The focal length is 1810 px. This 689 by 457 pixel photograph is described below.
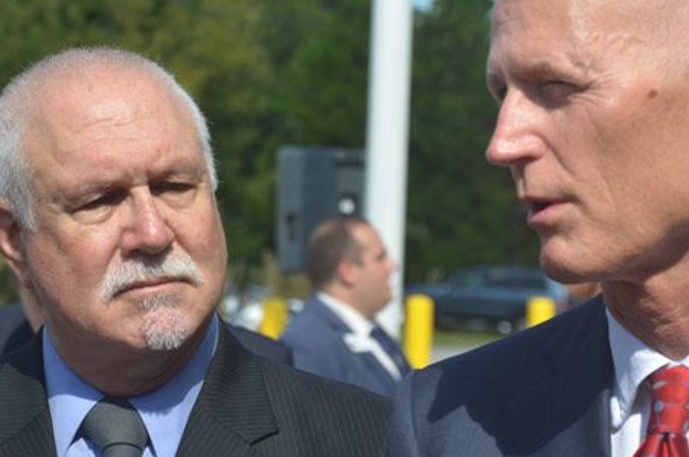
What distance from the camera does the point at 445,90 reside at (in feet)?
189

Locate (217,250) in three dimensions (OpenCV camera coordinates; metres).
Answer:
(-0.26, 0.05, 3.70)

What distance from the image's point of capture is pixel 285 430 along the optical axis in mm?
3672

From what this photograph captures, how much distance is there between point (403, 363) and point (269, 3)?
6197cm

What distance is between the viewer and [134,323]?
357 cm

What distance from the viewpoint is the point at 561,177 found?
7.87 feet

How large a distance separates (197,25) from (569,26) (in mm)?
49362

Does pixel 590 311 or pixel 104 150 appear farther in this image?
pixel 104 150

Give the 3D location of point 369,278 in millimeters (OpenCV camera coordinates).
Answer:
(131, 257, 9404)

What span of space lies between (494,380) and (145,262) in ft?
3.58

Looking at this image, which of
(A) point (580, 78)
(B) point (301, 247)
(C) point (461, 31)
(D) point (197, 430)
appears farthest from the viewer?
(C) point (461, 31)

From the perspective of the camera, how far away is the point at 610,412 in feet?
8.29

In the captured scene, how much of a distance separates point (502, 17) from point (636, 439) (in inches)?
24.0

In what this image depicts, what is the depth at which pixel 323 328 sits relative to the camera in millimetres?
8567

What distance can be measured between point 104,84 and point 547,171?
1.63 m

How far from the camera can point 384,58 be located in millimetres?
11565

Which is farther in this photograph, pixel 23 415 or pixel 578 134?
pixel 23 415

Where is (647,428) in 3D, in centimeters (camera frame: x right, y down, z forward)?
(41, 27, 246)

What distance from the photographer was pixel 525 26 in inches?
95.5

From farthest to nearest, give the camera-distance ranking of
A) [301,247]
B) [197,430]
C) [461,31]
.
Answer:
[461,31] → [301,247] → [197,430]

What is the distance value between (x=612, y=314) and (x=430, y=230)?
55625 mm

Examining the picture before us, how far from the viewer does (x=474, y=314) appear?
1601 inches

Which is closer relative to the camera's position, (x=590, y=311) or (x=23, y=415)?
(x=590, y=311)
